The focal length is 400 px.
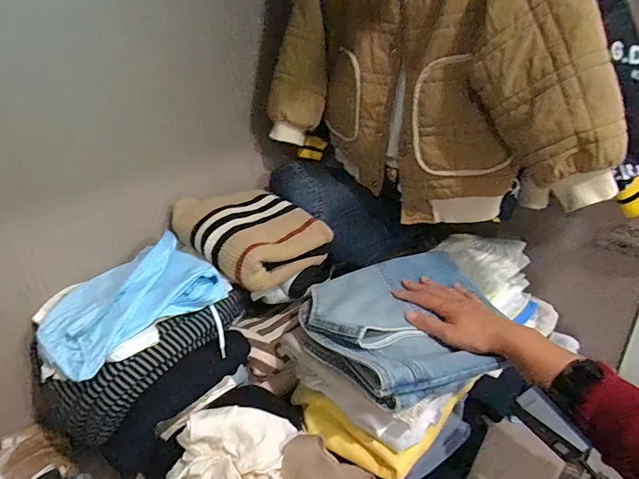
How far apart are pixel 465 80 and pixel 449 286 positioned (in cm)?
26.6

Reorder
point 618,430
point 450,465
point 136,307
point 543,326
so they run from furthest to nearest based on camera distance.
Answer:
point 543,326
point 450,465
point 136,307
point 618,430

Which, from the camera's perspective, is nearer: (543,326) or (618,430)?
(618,430)

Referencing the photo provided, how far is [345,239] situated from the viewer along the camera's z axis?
2.205ft

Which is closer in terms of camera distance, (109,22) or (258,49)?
(109,22)

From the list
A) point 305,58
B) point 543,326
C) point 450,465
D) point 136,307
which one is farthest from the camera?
point 543,326

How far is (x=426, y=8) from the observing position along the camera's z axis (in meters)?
0.504

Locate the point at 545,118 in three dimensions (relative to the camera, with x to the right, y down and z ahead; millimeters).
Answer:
(223, -119, 415)

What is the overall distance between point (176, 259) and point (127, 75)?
28.0cm

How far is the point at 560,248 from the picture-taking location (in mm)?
671

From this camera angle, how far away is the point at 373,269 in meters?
0.611

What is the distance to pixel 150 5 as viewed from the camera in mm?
566

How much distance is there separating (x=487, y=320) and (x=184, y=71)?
1.849 ft

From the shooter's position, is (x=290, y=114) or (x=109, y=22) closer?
(x=109, y=22)

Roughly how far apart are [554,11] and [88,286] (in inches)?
24.56

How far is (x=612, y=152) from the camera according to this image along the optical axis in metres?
0.400

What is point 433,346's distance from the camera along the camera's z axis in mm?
485

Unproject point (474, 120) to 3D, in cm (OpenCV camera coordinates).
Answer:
(18.4, -14.1, 49.4)

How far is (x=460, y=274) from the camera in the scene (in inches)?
23.95

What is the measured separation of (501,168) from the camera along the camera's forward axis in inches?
20.22

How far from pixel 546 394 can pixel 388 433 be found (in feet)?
0.574

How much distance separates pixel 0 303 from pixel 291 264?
39.5 cm

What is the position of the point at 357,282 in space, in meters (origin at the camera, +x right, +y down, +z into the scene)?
(0.054, 0.063, 0.587)
